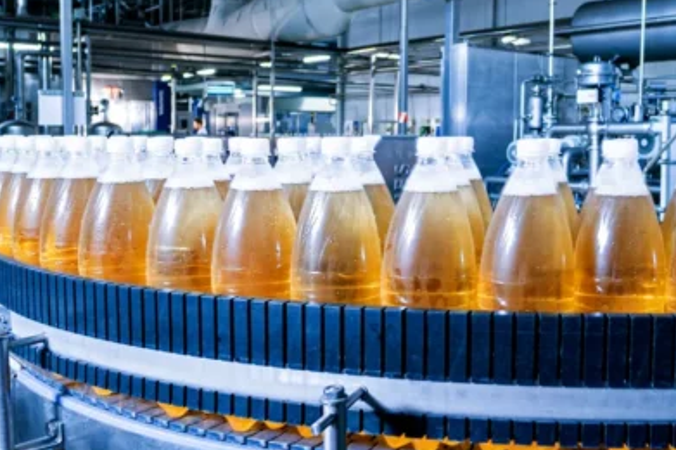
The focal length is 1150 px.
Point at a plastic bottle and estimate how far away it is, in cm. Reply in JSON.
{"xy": [621, 241], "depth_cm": 143.1}
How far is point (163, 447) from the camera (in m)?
1.45
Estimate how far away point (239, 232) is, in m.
1.52
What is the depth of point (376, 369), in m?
1.35
